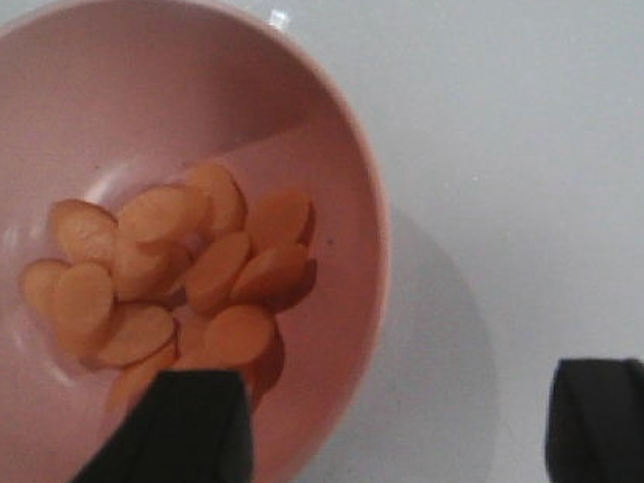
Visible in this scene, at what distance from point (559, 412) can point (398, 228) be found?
0.144m

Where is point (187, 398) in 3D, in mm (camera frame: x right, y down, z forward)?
(-18, 21, 105)

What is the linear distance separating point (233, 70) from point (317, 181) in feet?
0.132

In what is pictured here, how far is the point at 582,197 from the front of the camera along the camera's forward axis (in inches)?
9.30

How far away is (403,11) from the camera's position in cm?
25.4

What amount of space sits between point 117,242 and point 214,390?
0.147 meters

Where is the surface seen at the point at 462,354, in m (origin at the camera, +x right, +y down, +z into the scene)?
(0.043, 0.035, 0.236)

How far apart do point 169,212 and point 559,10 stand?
0.142 metres

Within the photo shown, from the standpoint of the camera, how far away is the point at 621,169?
235 millimetres

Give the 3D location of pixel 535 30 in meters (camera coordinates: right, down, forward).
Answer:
(0.070, -0.069, 0.246)

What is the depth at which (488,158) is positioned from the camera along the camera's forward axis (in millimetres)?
243

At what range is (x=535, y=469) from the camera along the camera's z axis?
22.8cm

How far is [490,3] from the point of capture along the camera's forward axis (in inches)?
9.84

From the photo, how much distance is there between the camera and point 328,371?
21.7cm

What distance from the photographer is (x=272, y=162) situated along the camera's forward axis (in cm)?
23.9

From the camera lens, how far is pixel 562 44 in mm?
244

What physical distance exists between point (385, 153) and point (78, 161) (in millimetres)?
96

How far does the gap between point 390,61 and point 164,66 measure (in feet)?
0.243
